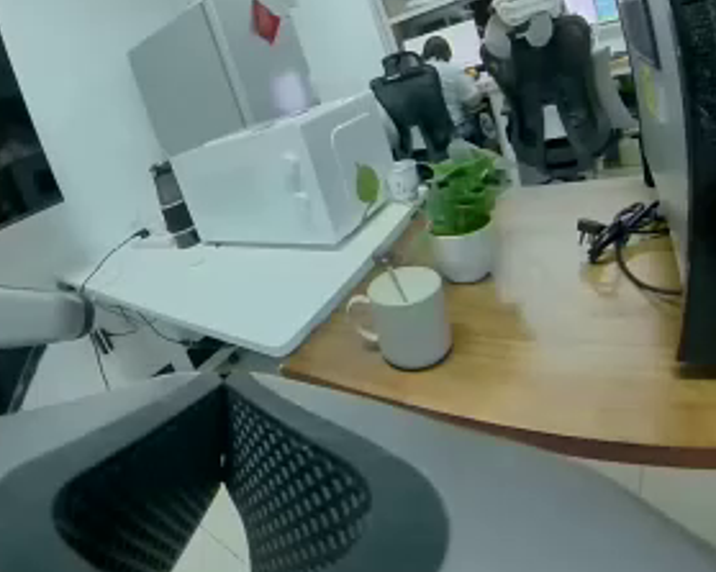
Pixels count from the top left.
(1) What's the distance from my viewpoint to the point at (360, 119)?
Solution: approximately 785mm
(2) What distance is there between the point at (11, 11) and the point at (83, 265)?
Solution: approximately 1046mm
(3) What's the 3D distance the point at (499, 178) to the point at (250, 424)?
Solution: approximately 536mm
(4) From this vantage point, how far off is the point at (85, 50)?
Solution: approximately 1066mm
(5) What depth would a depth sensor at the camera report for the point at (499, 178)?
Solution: approximately 549mm
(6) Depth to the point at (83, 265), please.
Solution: approximately 1188mm
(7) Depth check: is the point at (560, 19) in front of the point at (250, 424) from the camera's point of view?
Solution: no
